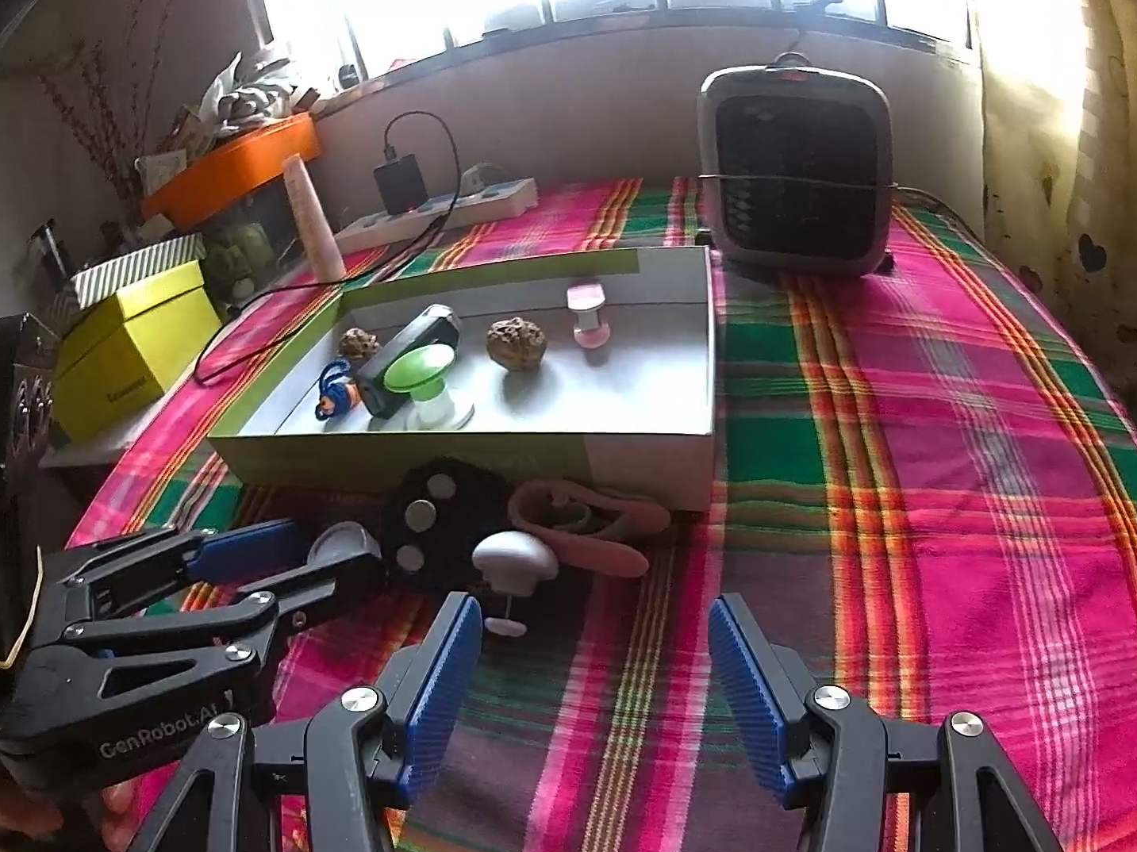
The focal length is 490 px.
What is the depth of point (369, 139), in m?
0.520
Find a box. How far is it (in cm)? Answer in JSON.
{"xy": [622, 415], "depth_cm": 20.3}
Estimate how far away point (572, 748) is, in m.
0.118
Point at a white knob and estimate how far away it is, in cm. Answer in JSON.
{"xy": [512, 562], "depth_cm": 14.0}
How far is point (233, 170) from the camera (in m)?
0.386
